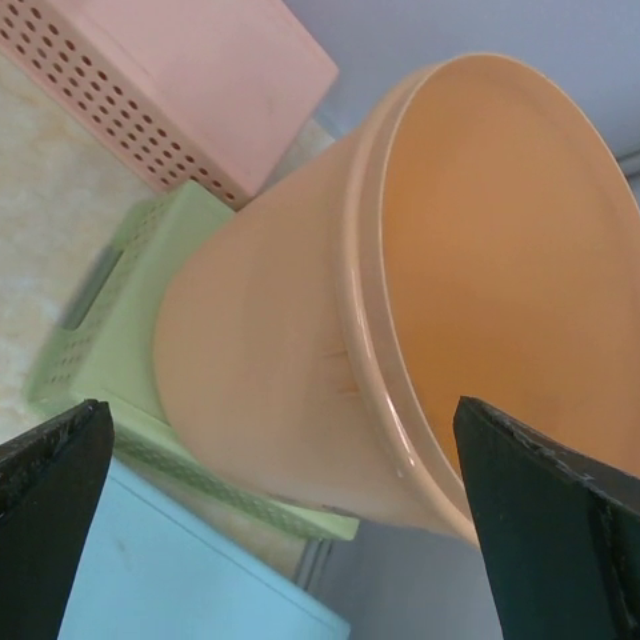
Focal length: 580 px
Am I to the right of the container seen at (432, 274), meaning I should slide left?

no

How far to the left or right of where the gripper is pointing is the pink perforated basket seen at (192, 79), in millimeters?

80 mm to the left

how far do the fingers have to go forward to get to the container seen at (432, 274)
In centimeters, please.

around 21.7 cm

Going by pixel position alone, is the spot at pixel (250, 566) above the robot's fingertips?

no

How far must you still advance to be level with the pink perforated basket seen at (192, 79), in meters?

around 0.370 m

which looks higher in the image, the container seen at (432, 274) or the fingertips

the container seen at (432, 274)

